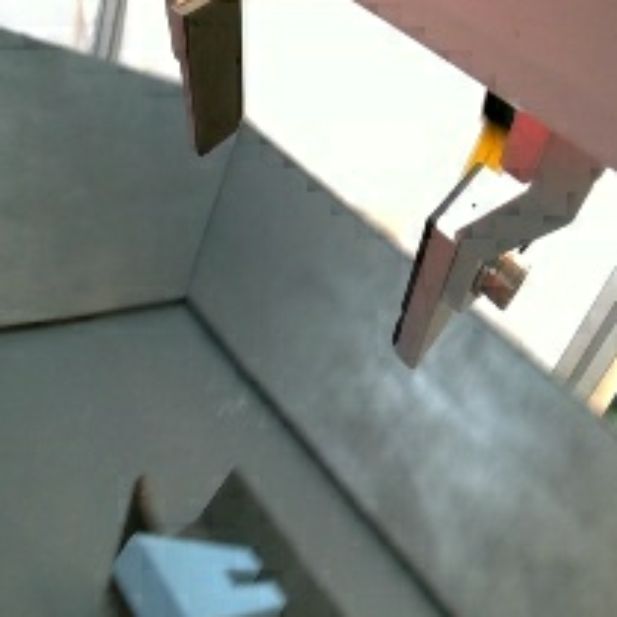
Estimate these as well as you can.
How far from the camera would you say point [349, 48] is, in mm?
roughly 677 millimetres

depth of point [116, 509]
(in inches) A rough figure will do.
roughly 13 inches

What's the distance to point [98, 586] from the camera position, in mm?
roughly 281 millimetres

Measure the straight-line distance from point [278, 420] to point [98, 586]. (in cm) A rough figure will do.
roughly 23 centimetres

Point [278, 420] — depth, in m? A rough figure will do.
roughly 0.48 metres

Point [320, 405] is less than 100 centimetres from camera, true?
yes

